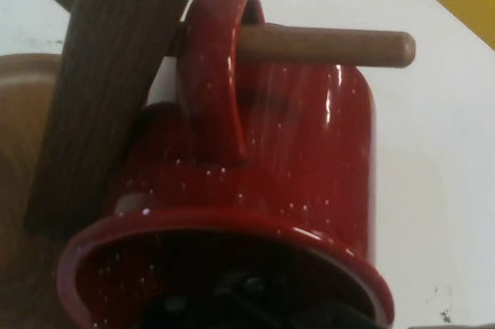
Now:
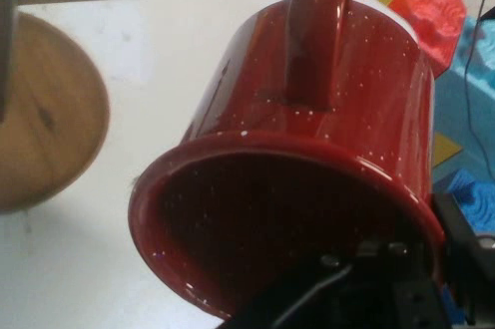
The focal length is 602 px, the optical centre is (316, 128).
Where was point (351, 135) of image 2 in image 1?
moved
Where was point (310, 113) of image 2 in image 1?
moved
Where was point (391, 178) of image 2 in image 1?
moved
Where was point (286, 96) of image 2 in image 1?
moved
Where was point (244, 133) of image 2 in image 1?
moved
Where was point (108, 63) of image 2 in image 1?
hidden
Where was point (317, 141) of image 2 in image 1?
moved
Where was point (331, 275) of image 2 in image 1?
moved
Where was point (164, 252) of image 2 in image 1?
moved
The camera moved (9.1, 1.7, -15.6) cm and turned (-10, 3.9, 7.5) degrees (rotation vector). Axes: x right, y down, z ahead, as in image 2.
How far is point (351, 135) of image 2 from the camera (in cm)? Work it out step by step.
Same point in image 1: it moved, so can't triangulate
Depth by eye ≈ 14.0 cm
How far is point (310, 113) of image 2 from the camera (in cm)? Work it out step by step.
Same point in image 1: it moved, so can't triangulate
Depth by eye ≈ 14.2 cm
